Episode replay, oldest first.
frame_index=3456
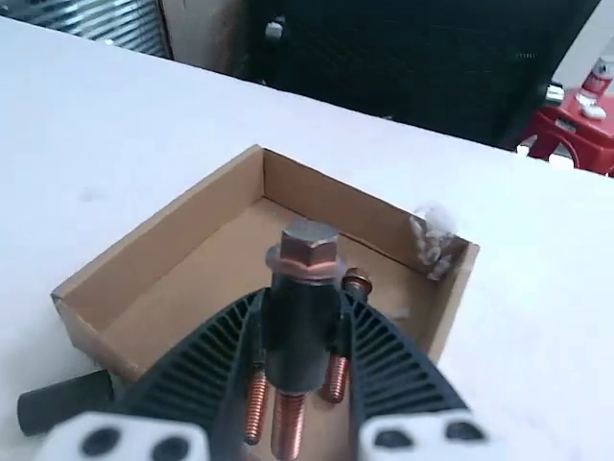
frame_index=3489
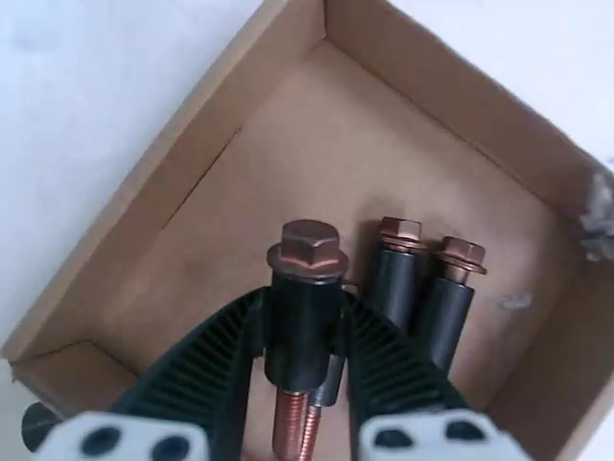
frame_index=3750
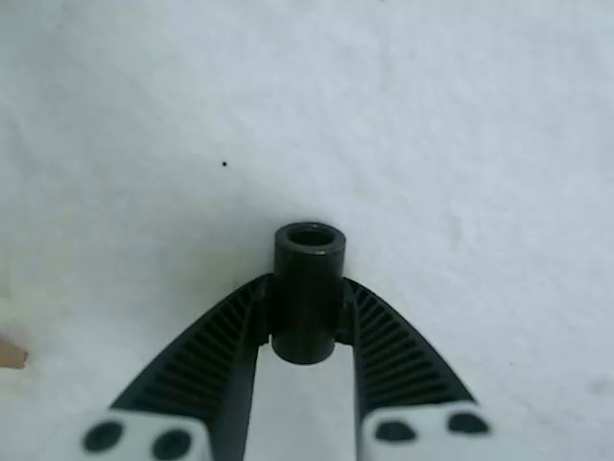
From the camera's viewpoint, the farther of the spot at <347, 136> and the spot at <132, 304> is the spot at <132, 304>.
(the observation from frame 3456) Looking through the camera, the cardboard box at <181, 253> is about 26 centimeters away.
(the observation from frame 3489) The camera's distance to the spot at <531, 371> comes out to 17 centimeters.
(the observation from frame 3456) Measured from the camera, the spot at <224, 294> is 25 centimeters away.
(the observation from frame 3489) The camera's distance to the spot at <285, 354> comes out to 12 centimeters.
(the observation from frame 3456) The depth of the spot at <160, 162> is 33 centimeters.
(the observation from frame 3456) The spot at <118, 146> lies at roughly 34 centimeters from the camera.
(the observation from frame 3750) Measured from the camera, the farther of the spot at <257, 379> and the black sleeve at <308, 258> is the spot at <257, 379>.
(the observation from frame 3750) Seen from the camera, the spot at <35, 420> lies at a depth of 18 centimeters.
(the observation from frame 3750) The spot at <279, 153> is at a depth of 14 centimeters.
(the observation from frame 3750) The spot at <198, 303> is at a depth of 16 centimeters.
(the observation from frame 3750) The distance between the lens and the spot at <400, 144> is 14 centimeters.
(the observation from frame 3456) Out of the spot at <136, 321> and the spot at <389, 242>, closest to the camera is the spot at <136, 321>.
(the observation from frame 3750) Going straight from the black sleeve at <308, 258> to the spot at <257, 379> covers 7 centimeters.
